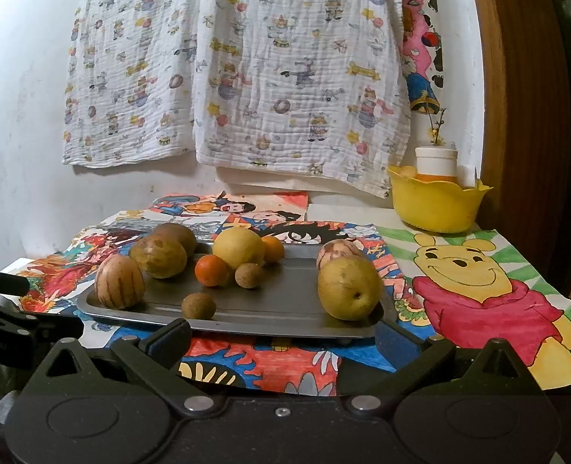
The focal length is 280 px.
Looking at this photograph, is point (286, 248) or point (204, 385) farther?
point (286, 248)

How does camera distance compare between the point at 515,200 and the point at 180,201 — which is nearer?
the point at 515,200

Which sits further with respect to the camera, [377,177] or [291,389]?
[377,177]

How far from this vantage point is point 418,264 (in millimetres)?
354

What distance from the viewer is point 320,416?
48mm

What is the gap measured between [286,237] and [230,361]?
0.880 ft

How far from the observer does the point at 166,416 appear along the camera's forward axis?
0.046 meters

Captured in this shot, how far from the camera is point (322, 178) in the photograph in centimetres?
62.3

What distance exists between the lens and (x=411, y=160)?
0.581 metres

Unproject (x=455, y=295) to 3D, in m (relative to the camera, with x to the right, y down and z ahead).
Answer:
(0.194, 0.069, 0.276)

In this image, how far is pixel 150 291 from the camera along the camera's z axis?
0.916 ft

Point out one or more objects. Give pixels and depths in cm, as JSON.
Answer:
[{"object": "counter", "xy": [348, 211], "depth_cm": 60.2}, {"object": "grey metal tray", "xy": [287, 294], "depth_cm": 28.2}, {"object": "pear", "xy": [348, 287], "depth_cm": 20.5}, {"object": "yellow citrus", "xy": [238, 248], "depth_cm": 30.2}, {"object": "small orange", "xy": [211, 270], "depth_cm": 28.6}, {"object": "yellow bowl", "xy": [437, 204], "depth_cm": 42.7}]

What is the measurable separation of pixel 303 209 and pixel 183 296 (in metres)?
0.382

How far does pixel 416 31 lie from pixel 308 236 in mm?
541

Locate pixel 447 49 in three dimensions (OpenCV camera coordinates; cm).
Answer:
(37.4, -43.3, 48.3)

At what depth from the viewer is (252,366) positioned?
186mm

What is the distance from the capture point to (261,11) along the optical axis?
1.659ft

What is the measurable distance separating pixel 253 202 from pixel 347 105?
301 millimetres
